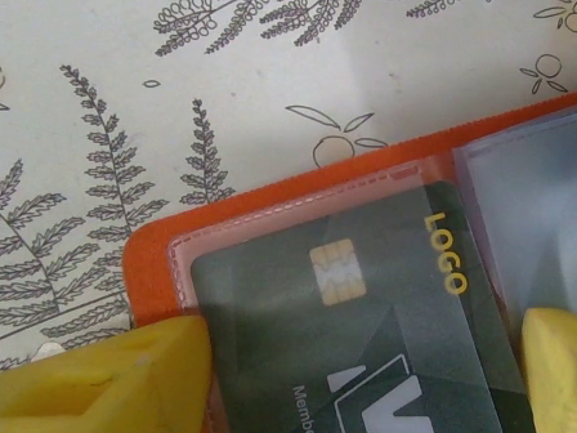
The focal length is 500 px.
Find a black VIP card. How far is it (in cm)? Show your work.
Location: (347, 317)
Edges: (222, 392), (498, 318)
Apparent size = sqrt((498 - 222)^2 + (392 - 318)^2) = 286 px
Real size: about 5.2 cm
Distance = focal length * real size / apparent size = 500 * 5.2 / 286 = 9.1 cm
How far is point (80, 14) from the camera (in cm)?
10.6
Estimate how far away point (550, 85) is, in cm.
11.2
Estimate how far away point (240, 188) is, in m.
0.104
